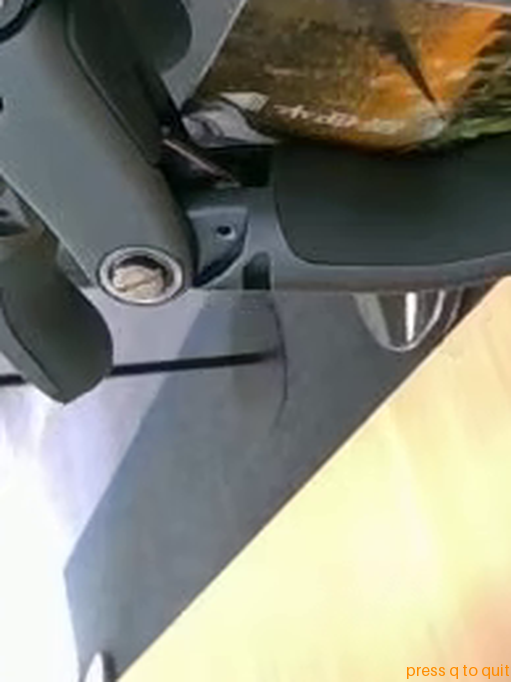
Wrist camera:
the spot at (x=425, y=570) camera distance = 12 inches
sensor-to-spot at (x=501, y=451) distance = 11 inches
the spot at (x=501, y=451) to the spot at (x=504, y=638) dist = 2 inches
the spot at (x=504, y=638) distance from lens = 11 inches
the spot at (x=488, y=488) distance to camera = 11 inches
